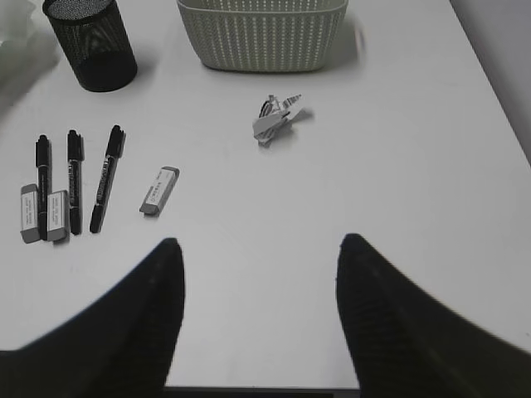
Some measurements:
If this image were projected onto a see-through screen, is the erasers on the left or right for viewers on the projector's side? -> left
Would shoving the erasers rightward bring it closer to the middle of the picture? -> yes
